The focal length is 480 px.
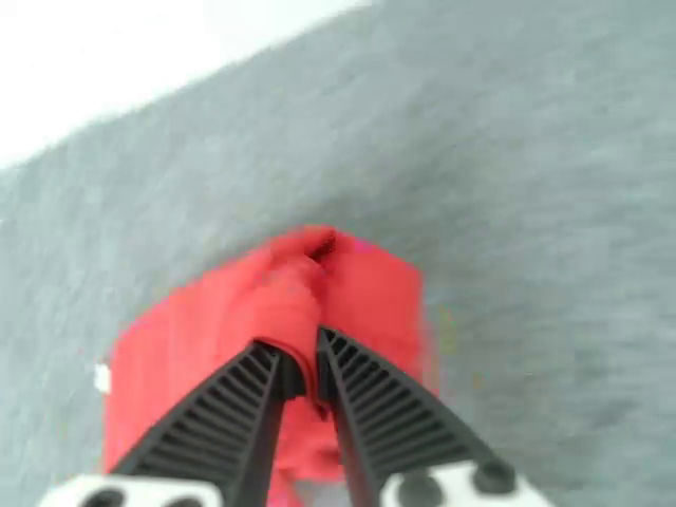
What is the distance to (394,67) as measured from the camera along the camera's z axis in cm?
34.3

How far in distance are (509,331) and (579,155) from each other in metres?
0.12

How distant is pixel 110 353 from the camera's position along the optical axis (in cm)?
32.4

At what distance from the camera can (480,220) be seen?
306mm

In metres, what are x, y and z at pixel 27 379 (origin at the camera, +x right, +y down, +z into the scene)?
(-0.213, 0.086, 0.330)

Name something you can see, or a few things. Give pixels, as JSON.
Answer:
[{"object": "red shirt", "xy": [365, 289]}]

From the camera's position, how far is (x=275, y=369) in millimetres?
111

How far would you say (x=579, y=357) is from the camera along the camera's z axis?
27.8 cm

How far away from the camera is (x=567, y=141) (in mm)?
310

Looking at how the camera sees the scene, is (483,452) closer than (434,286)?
Yes

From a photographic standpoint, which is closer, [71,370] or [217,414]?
[217,414]

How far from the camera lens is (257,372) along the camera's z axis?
0.368 feet

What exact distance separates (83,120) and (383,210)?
246 mm

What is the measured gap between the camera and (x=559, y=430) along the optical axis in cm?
27.1

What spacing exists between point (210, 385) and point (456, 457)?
5.2 cm

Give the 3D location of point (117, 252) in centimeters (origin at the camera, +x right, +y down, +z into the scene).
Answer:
(-15.6, -0.1, 34.2)

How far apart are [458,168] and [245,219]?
0.15 meters

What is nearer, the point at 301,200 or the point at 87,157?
the point at 301,200
